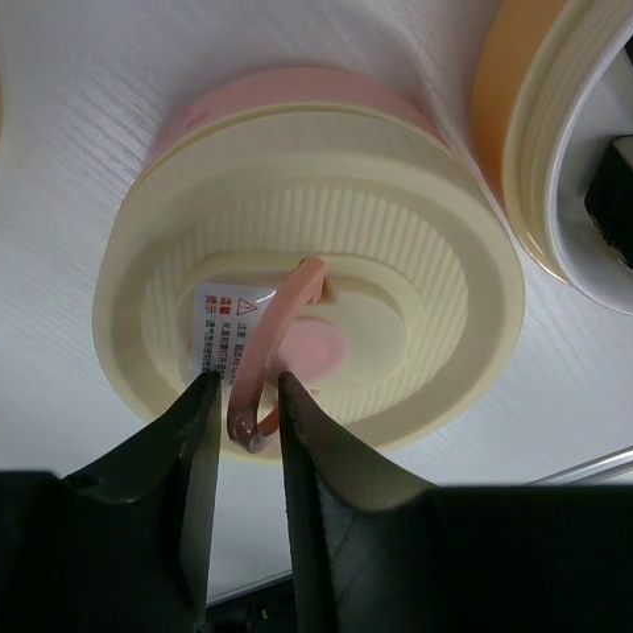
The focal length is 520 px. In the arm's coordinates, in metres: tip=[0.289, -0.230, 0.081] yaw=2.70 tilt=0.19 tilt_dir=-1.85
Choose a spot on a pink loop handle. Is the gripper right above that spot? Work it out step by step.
Pink loop handle: at (273, 336)
Going straight down, the gripper lands at: (246, 383)
Error right in the image ≈ 0.008 m
Error up in the image ≈ 0.024 m
Image right, in the arm's axes = (cos(yaw), sin(yaw)) = (cos(2.70), sin(2.70)) = (-0.904, 0.427)
Image up, in the arm's axes = (-sin(yaw), cos(yaw)) = (-0.427, -0.904)
Move = error right * image right + error up * image up = 0.008 * (-0.904, 0.427) + 0.024 * (-0.427, -0.904) = (-0.017, -0.018) m
Target = tip + move = (0.289, -0.230) + (-0.017, -0.018) = (0.272, -0.248) m
Length of the move = sqrt((-0.017)^2 + (-0.018)^2) = 0.025 m
Lined up (within 0.02 m)? 0.025 >= 0.02, so no
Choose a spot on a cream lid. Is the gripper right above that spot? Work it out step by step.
Cream lid: at (368, 231)
Going straight down, the gripper lands at: (246, 383)
Error right in the image ≈ 0.029 m
Error up in the image ≈ 0.048 m
Image right, in the arm's axes = (cos(yaw), sin(yaw)) = (cos(2.70), sin(2.70)) = (-0.904, 0.427)
Image up, in the arm's axes = (-sin(yaw), cos(yaw)) = (-0.427, -0.904)
Move = error right * image right + error up * image up = 0.029 * (-0.904, 0.427) + 0.048 * (-0.427, -0.904) = (-0.047, -0.031) m
Target = tip + move = (0.289, -0.230) + (-0.047, -0.031) = (0.242, -0.261) m
Length of the move = sqrt((-0.047)^2 + (-0.031)^2) = 0.056 m
Lined up (within 0.02 m)? 0.056 >= 0.02, so no
